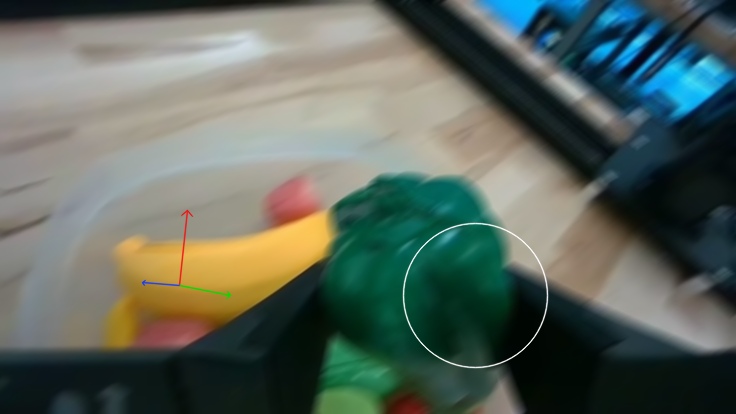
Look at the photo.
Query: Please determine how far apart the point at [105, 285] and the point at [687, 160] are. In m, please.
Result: 0.402 m.
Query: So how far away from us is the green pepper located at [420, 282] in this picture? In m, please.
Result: 0.079 m.
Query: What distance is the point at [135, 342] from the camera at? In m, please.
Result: 0.130 m.
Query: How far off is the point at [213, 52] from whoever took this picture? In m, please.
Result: 0.274 m.
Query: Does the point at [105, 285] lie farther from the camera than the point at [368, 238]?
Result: Yes.
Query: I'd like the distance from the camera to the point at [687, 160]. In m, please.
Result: 0.298 m.
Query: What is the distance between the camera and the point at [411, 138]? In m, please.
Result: 0.295 m.
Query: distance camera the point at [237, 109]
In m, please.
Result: 0.249 m.
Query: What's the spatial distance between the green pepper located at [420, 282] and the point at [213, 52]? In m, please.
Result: 0.269 m.
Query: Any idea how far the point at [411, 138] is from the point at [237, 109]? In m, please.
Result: 0.130 m.
